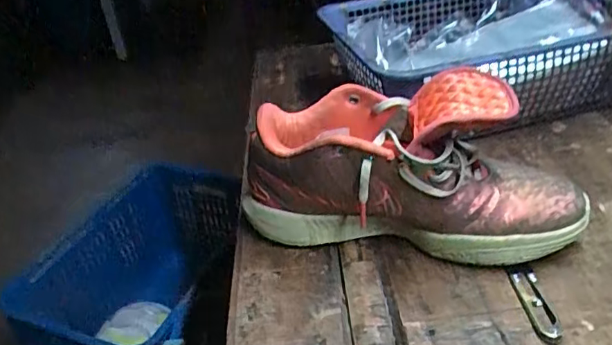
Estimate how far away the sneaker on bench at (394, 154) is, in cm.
47.8
